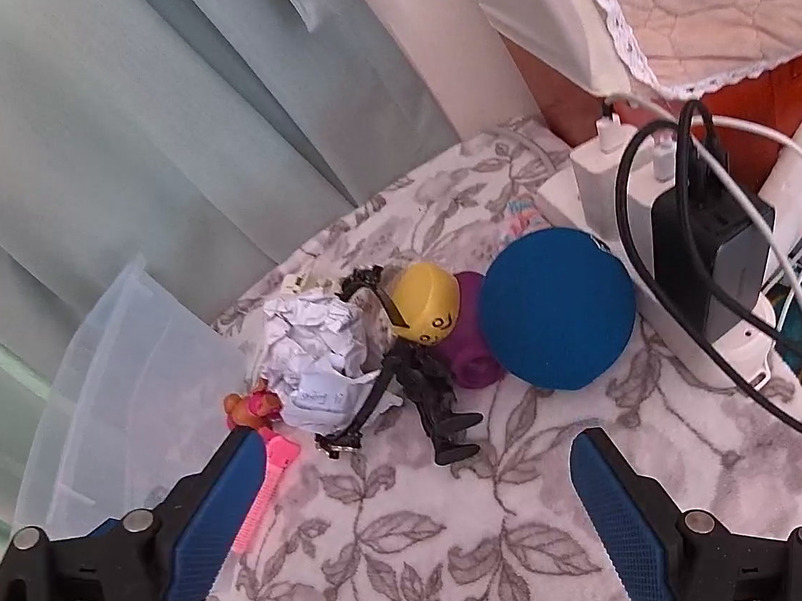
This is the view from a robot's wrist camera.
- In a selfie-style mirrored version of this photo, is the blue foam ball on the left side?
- yes
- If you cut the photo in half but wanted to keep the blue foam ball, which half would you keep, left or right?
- right
